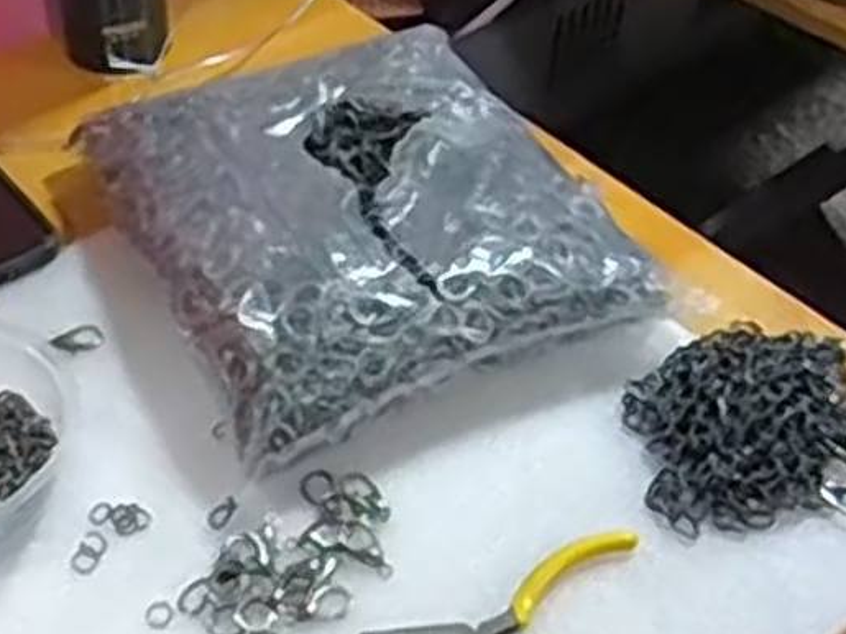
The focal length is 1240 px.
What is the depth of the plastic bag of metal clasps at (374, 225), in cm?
62.9
